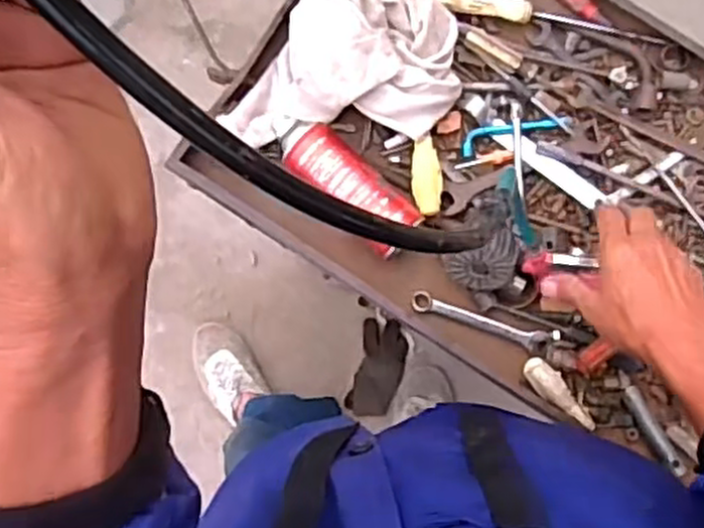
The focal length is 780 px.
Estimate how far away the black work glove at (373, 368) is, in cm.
144.1
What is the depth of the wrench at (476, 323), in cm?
78.3
